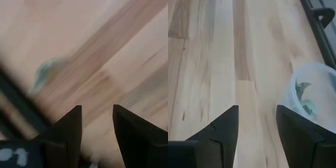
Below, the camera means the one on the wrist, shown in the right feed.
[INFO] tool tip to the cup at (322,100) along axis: 13.4 cm.
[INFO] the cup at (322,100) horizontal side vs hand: Right.
